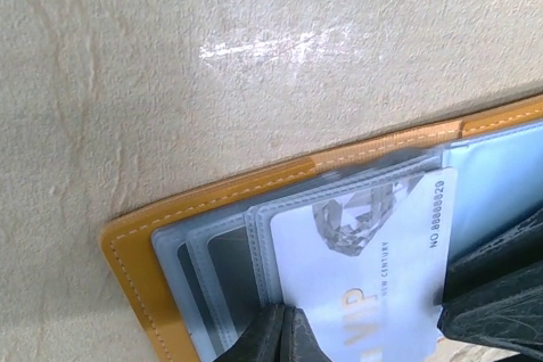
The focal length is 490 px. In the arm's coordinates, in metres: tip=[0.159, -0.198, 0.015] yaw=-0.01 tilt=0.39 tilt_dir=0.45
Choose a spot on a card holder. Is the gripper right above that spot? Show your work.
Card holder: pixel (125, 235)
Going straight down, the gripper lands at: (271, 288)
Offset right in the image ≈ -0.038 m
Offset up in the image ≈ 0.035 m
Image right, in the arm's axes = (cos(yaw), sin(yaw)) = (cos(-0.01), sin(-0.01)) = (1.000, -0.010)
Image up, in the arm's axes = (-sin(yaw), cos(yaw)) = (0.010, 1.000)
Move = offset right × image right + offset up × image up = -0.038 × (1.000, -0.010) + 0.035 × (0.010, 1.000) = (-0.038, 0.035) m
Goal = tip + move = (0.159, -0.198) + (-0.038, 0.035) = (0.121, -0.163) m
Length of the move = √((-0.038)² + 0.035²) = 0.052 m
Lined up (within 0.02 m)? 0.052 ≥ 0.02, so no
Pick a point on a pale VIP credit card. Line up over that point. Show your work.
Pale VIP credit card: pixel (360, 241)
Going straight down, the gripper lands at: (271, 288)
Offset right in the image ≈ 0.025 m
Offset up in the image ≈ 0.019 m
Image right, in the arm's axes = (cos(yaw), sin(yaw)) = (cos(-0.01), sin(-0.01)) = (1.000, -0.010)
Image up, in the arm's axes = (-sin(yaw), cos(yaw)) = (0.010, 1.000)
Move = offset right × image right + offset up × image up = 0.025 × (1.000, -0.010) + 0.019 × (0.010, 1.000) = (0.025, 0.019) m
Goal = tip + move = (0.159, -0.198) + (0.025, 0.019) = (0.184, -0.179) m
Length of the move = √(0.025² + 0.019²) = 0.031 m
Lined up before moving (within 0.02 m)? 0.031 ≥ 0.02, so no
